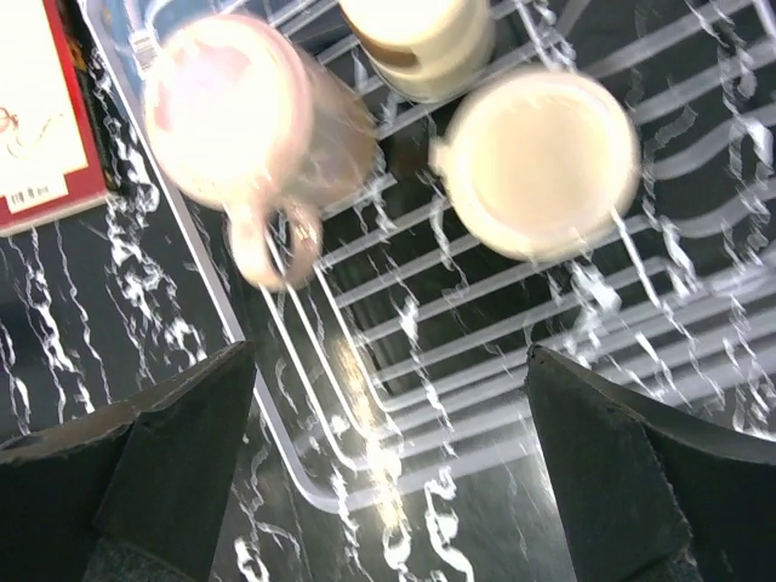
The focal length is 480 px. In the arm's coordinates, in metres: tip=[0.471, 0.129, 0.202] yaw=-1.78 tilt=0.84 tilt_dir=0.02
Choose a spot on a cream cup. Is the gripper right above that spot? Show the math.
Cream cup: at (540, 164)
Spot straight below the gripper: (457, 308)
Error right in the picture: about 0.050 m
Error up in the picture: about 0.073 m
Picture right, in the arm's axes = (cos(yaw), sin(yaw)) = (cos(-1.78), sin(-1.78)) = (-0.208, -0.978)
Picture up, in the arm's axes = (-sin(yaw), cos(yaw)) = (0.978, -0.208)
Move = error right * picture right + error up * picture up = 0.050 * (-0.208, -0.978) + 0.073 * (0.978, -0.208) = (0.061, -0.064) m
New position = tip + move = (0.471, 0.129) + (0.061, -0.064) = (0.532, 0.065) m
Length of the move = sqrt(0.061^2 + (-0.064)^2) = 0.088 m
Lined up (within 0.02 m)? 0.088 >= 0.02, so no
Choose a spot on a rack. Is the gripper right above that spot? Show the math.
Rack: at (488, 370)
Spot straight below the gripper: (457, 308)
Error right in the picture: about 0.021 m
Error up in the picture: about -0.043 m
Picture right, in the arm's axes = (cos(yaw), sin(yaw)) = (cos(-1.78), sin(-1.78)) = (-0.208, -0.978)
Picture up, in the arm's axes = (-sin(yaw), cos(yaw)) = (0.978, -0.208)
Move = error right * picture right + error up * picture up = 0.021 * (-0.208, -0.978) + (-0.043) * (0.978, -0.208) = (-0.046, -0.012) m
New position = tip + move = (0.471, 0.129) + (-0.046, -0.012) = (0.425, 0.117) m
Length of the move = sqrt((-0.046)^2 + (-0.012)^2) = 0.048 m
Lined up (within 0.02 m)? 0.048 >= 0.02, so no
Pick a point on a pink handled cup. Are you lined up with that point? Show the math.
Pink handled cup: at (244, 109)
Spot straight below the gripper: (457, 308)
Error right in the picture: about -0.074 m
Error up in the picture: about 0.098 m
Picture right, in the arm's axes = (cos(yaw), sin(yaw)) = (cos(-1.78), sin(-1.78)) = (-0.208, -0.978)
Picture up, in the arm's axes = (-sin(yaw), cos(yaw)) = (0.978, -0.208)
Move = error right * picture right + error up * picture up = -0.074 * (-0.208, -0.978) + 0.098 * (0.978, -0.208) = (0.111, 0.052) m
New position = tip + move = (0.471, 0.129) + (0.111, 0.052) = (0.582, 0.181) m
Length of the move = sqrt(0.111^2 + 0.052^2) = 0.123 m
Lined up (within 0.02 m)? 0.123 >= 0.02, so no
